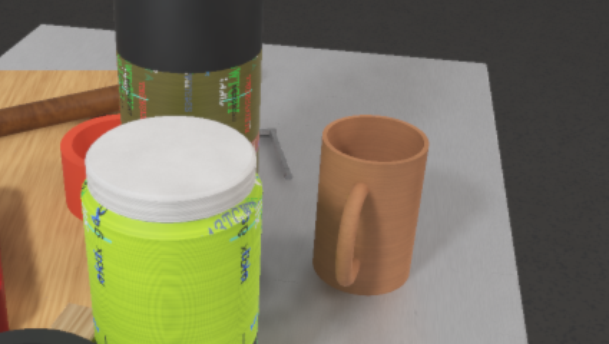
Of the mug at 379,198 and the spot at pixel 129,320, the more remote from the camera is the mug at 379,198.
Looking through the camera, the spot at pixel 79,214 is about 0.574 metres away.
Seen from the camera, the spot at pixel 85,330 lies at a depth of 0.436 metres.
